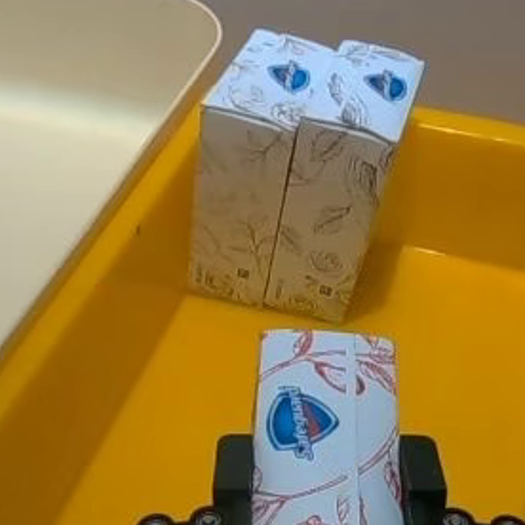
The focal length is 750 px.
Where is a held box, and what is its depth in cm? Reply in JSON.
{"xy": [322, 400], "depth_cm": 17.0}
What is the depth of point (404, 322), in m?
0.331
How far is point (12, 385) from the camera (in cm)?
21.9
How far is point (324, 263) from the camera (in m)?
0.302
